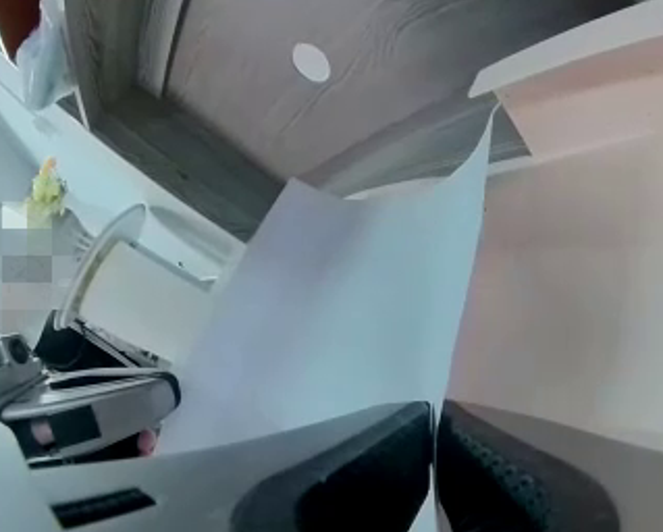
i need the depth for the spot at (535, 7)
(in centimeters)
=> The camera is 15.3 centimeters from the spot at (535, 7).
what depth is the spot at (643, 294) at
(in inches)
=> Around 2.6 inches.
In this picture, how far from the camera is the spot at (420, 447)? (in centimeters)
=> Roughly 9.5 centimeters.
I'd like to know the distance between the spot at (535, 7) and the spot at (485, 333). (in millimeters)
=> Somewhere around 238 millimeters.
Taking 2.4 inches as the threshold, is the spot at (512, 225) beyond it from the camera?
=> yes
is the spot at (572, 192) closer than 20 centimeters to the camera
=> yes
